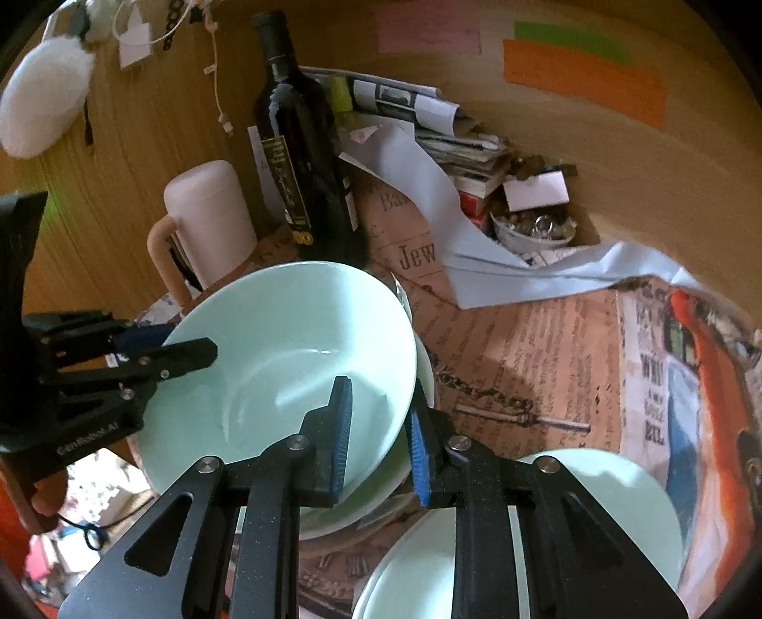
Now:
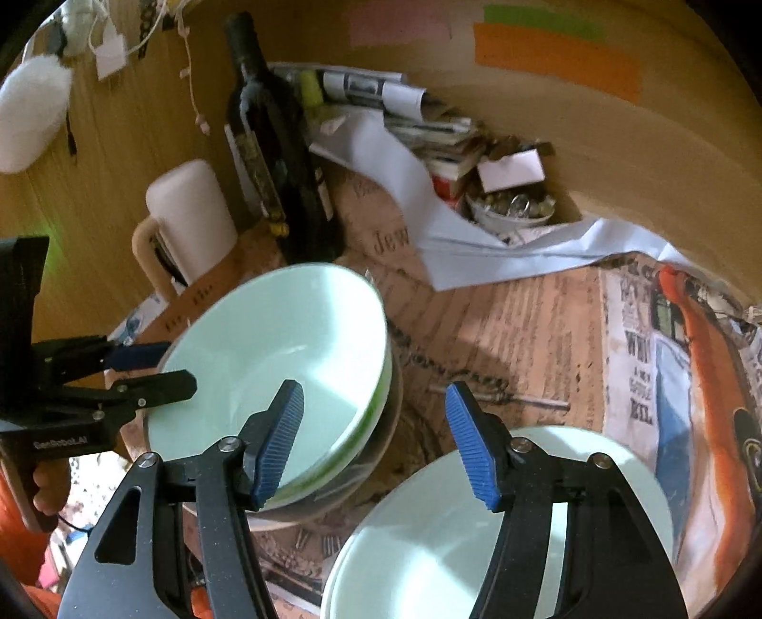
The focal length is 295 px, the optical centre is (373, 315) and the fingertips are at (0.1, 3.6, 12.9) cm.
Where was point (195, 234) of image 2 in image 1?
[214, 236]
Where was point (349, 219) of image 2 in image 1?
[375, 232]
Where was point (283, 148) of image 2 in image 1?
[311, 154]
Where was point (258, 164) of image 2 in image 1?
[285, 169]
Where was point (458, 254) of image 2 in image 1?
[483, 273]
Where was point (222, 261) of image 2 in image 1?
[239, 266]
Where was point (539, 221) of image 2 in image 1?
[561, 242]
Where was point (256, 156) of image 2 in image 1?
[284, 160]
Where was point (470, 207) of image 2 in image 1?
[494, 226]
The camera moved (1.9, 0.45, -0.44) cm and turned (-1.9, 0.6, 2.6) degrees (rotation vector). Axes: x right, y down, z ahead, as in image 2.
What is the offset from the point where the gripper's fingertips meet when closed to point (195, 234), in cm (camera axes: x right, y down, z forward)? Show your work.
In image 1: (214, 236)
Lens distortion: too large to triangulate
Depth by eye ~ 25.2 cm
Right of the camera ~ -18.0 cm
Down from the camera ~ -8.3 cm
Offset = (right, down, depth) - fingertips = (-18.0, -8.3, 25.2) - (0.1, 3.6, 12.9) = (-18.1, -11.9, 12.3) cm
Is that point where the fingertips would close? no
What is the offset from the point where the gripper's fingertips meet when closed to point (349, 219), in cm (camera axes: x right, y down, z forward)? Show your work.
In image 1: (375, 232)
Lens distortion: small
With the camera's turn undone = (375, 232) rotated by (1.9, -0.6, -2.6) degrees = (368, 221)
Disparity in x = 368 - 349 = 19 px
Pixels from centre = 368 - 373 = -5 px
Depth = (focal length * move right - pixels from centre * move ahead) / disparity = (295 * 1.9 - (-5) * (-0.44)) / 19 = (560.5 - 2.2) / 19 = 558.3 / 19 = 29.4 cm
Right of the camera ~ -2.4 cm
Down from the camera ~ -10.0 cm
Offset = (right, down, depth) - fingertips = (-2.4, -10.0, 29.4) - (0.1, 3.6, 12.9) = (-2.5, -13.6, 16.5) cm
Is that point where the fingertips would close? no
